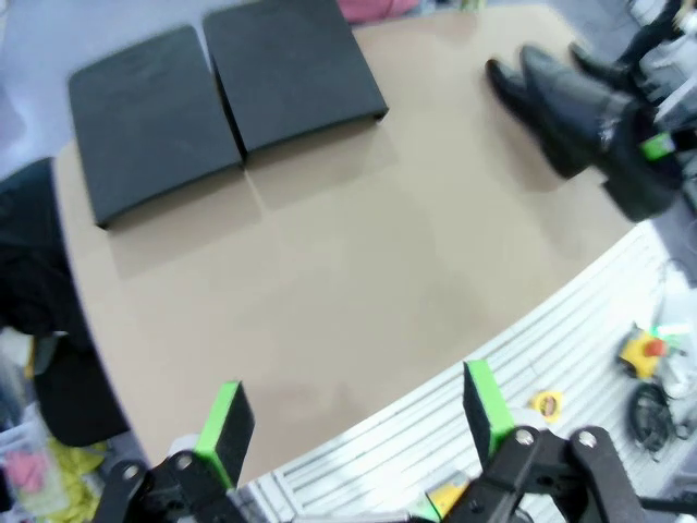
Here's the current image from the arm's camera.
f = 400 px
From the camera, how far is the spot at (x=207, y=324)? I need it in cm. ~48.2 centimeters
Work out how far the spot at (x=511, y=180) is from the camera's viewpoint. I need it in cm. ~60.5 centimeters
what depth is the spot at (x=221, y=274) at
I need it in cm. ~50.3 centimeters
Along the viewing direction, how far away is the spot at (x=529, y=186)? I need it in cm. ~60.6 centimeters
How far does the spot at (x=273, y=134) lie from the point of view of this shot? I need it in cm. ~49.8 centimeters
